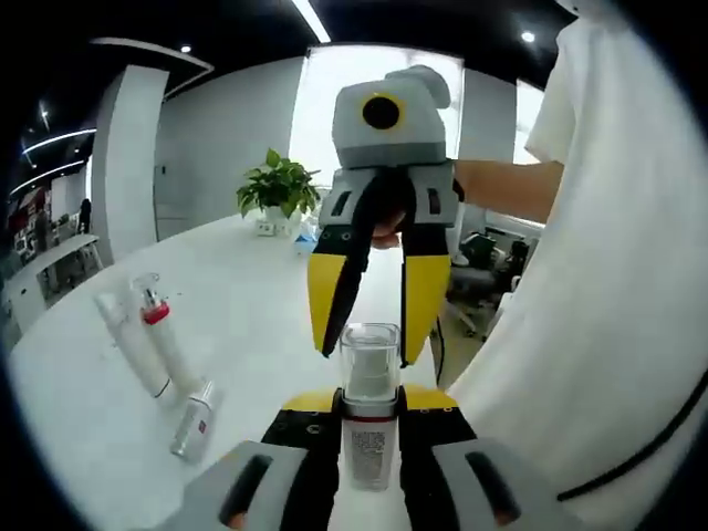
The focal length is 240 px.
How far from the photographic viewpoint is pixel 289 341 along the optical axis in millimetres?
376

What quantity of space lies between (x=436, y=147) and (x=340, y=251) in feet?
0.31

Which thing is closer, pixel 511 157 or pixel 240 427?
pixel 240 427

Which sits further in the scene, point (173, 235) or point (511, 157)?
point (173, 235)

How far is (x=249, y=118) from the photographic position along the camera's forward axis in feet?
6.35

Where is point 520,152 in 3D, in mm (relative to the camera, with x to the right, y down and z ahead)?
(1662, -1373, 1797)

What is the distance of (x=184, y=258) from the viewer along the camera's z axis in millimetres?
650

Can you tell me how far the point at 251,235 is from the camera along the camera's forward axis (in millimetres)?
938

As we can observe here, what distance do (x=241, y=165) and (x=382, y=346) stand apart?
2813mm

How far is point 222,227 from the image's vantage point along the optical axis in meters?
1.06

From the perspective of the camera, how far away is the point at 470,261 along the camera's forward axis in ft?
5.22

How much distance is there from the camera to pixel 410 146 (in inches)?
5.20

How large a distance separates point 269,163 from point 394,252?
0.71 metres

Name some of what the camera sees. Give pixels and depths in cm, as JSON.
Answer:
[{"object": "table", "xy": [254, 321], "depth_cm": 41.1}, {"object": "bottle", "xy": [370, 382], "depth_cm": 9.5}]

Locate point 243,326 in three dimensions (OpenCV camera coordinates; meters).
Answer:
(-0.226, 0.086, 0.391)

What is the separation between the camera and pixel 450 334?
162.4 centimetres

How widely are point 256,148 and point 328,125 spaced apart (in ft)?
2.74

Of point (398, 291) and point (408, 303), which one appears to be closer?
point (408, 303)
